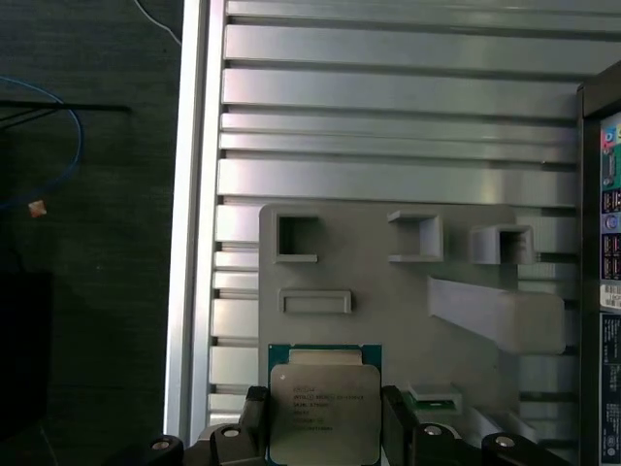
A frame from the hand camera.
Does the spot at pixel (196, 340) appear closer to the camera than the spot at pixel (523, 315) in this picture?
No.
Which has the lower depth value, the spot at pixel (269, 273) or the spot at pixel (123, 211)?
The spot at pixel (269, 273).
How far would I have to move to get from the spot at pixel (504, 167) to the spot at pixel (473, 289) in a straight line? Roughly is fine.
6 inches.
Find the depth of the spot at pixel (473, 289). Roughly is fine.
9 inches.
What's the range from the camera to the spot at pixel (524, 30)? Roughly is fine.
13 inches.
Depth of the spot at pixel (504, 167) from the viewer? Roughly is fine.
13 inches.
Between the spot at pixel (523, 315) and the spot at pixel (269, 273), what's the distance? Roughly is fine.
8 inches.
